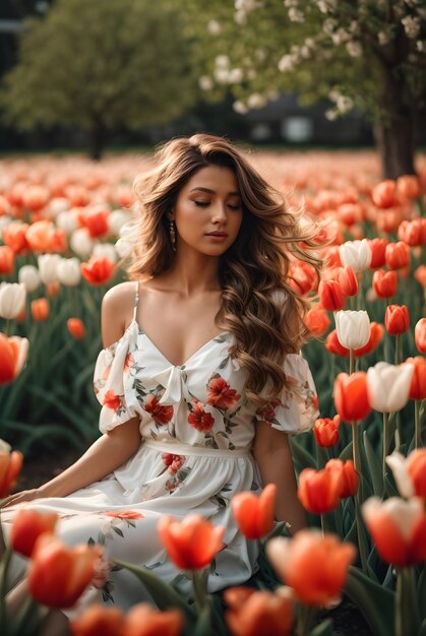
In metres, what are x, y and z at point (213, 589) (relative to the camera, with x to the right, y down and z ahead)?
(0.00, 0.73, 2.46)

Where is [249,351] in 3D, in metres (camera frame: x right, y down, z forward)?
(0.11, 0.10, 2.67)

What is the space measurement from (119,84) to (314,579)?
2406cm

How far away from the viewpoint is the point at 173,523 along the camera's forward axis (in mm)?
1545

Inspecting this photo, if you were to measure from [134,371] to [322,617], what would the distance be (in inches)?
34.8

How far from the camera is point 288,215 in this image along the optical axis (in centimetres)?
294

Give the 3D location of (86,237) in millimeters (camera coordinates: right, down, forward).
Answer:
(-634, -407, 4629)

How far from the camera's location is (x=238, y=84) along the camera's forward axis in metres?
9.62

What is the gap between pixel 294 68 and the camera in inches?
328

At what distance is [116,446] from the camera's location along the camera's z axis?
9.23 feet

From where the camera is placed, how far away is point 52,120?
26.2 metres

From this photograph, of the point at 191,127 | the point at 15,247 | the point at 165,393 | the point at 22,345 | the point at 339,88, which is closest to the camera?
the point at 22,345

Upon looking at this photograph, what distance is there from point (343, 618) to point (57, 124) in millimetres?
38501

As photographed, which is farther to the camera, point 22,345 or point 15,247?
point 15,247

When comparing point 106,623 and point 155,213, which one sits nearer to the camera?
point 106,623

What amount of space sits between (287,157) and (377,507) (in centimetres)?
1780

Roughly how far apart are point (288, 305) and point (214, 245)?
29 cm

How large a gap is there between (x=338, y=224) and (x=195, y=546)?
3226mm

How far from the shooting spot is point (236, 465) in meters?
2.71

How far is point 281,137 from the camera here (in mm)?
46219

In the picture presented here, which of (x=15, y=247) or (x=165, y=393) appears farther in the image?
(x=15, y=247)

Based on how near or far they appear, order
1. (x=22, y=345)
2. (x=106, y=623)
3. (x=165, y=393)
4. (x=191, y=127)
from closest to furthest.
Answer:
(x=106, y=623), (x=22, y=345), (x=165, y=393), (x=191, y=127)

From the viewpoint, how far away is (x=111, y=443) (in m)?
2.82
